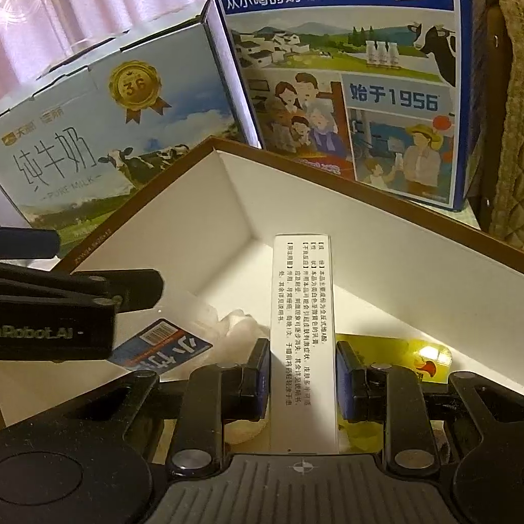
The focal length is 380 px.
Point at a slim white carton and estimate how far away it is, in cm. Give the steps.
Position in the image: (302, 339)
Edges: (270, 344), (335, 343)
Apparent span = √((335 - 270)² + (344 - 343)²) = 65 px
Real span ≈ 2.3 cm
Depth = focal length × real span / apparent span = 380 × 2.3 / 65 = 13.4 cm
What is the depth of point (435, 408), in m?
0.086
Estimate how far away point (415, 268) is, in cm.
22.0
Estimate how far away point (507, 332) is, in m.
0.196
